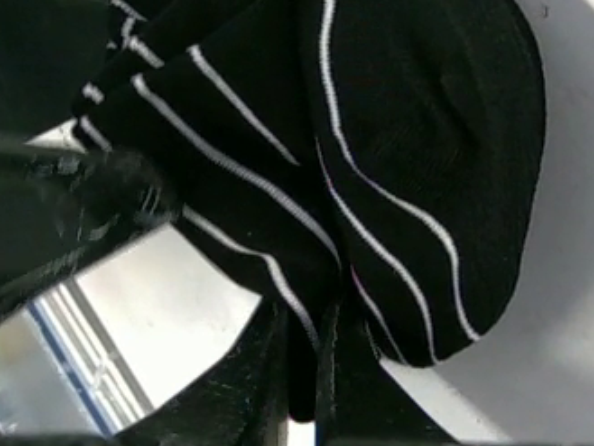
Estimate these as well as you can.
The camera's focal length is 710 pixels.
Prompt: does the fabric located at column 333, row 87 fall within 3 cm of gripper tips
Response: no

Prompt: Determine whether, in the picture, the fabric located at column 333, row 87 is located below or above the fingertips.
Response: above

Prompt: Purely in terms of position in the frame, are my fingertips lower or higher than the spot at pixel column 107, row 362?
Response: higher

